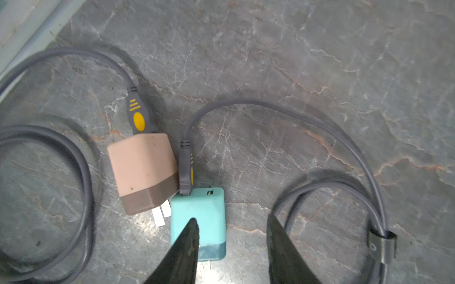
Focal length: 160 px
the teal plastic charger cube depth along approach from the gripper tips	0.020 m
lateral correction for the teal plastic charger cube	Left
